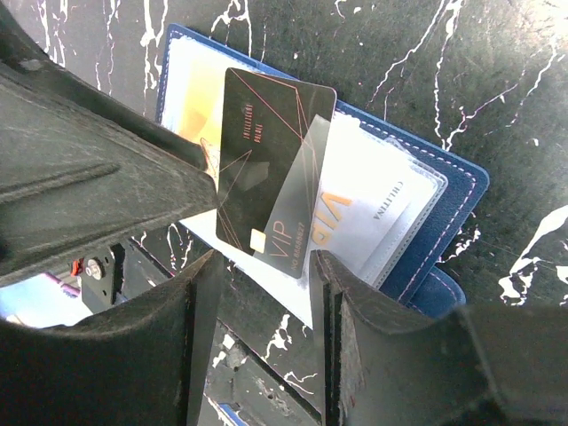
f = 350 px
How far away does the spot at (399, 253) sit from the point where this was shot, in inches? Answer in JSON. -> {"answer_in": 5.3}
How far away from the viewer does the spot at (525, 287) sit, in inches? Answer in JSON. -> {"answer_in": 4.7}
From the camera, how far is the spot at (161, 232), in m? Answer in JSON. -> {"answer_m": 0.235}
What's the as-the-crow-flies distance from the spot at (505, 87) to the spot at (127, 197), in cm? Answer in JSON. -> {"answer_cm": 12.4}
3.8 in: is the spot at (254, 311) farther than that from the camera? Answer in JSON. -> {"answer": true}
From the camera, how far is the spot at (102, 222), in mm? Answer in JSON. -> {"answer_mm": 113}
